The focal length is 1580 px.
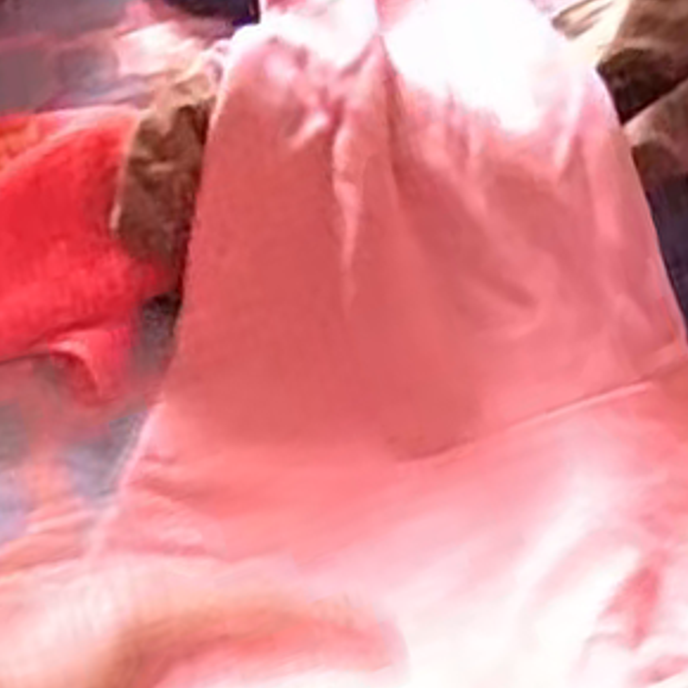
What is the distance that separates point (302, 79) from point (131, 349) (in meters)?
0.15

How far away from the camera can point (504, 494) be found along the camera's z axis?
66.8cm

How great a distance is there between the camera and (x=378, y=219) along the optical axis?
738mm

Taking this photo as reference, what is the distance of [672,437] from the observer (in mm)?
685

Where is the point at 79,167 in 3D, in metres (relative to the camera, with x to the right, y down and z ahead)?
(-0.127, -0.085, 0.763)

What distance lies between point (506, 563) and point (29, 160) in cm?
31.7

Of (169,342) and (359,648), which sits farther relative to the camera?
(169,342)

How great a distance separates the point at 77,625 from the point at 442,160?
357 millimetres

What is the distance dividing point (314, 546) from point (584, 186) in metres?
0.21

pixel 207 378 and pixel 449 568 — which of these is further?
pixel 207 378

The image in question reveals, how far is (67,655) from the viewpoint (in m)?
0.44

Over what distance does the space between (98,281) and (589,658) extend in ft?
0.99

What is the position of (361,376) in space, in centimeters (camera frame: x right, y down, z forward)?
(0.8, 1.4, 71.0)

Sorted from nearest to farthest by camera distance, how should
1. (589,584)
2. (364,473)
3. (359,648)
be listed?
(359,648), (589,584), (364,473)

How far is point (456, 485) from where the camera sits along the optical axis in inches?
26.71

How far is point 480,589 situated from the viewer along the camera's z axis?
0.63 m

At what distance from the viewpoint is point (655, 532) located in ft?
2.15

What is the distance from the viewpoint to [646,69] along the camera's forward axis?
780mm

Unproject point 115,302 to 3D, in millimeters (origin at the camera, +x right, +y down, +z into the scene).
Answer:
(-107, -20, 748)

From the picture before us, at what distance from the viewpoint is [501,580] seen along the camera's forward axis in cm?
63.0

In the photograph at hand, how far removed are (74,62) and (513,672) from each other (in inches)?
18.30

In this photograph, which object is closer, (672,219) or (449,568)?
(449,568)

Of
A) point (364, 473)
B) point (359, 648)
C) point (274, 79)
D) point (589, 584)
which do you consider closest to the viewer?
point (359, 648)
